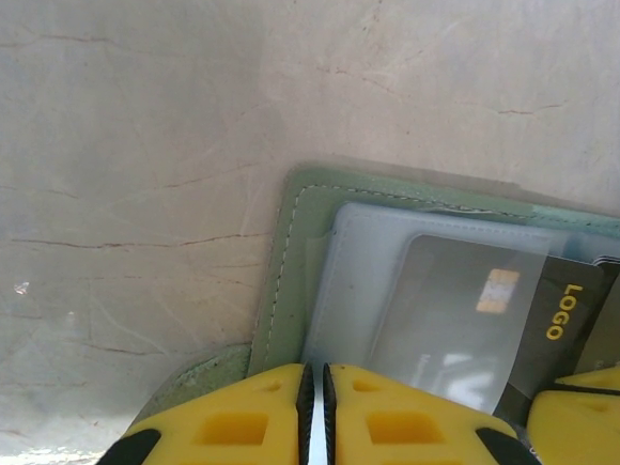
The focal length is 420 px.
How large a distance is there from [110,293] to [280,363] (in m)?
0.038

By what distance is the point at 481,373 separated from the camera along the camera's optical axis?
10.4cm

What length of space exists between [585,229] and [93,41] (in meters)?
0.116

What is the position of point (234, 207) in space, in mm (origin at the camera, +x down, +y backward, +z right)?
(-5, -81, -14)

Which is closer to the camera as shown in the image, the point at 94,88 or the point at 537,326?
the point at 94,88

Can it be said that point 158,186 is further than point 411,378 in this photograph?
No

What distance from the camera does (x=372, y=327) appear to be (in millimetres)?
93

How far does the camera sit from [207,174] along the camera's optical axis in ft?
0.254

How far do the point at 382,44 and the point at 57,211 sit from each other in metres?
0.066

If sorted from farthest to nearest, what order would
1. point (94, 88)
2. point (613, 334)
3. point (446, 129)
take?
point (613, 334), point (446, 129), point (94, 88)

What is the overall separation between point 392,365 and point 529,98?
6.7 centimetres

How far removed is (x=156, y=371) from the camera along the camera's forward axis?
89mm

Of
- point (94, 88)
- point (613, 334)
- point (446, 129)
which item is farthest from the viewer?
point (613, 334)

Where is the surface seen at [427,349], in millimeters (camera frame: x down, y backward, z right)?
(27, -98, 27)

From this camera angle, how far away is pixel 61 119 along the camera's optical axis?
0.068 m

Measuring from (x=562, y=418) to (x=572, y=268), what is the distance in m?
0.037

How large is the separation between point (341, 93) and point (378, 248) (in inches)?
1.26

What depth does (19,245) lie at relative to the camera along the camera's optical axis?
0.238ft

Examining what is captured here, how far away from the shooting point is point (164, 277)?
8.2cm

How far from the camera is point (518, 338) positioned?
0.103 meters

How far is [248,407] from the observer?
2.76 inches

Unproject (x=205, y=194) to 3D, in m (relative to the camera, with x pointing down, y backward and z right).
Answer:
(-0.007, -0.078, -0.019)
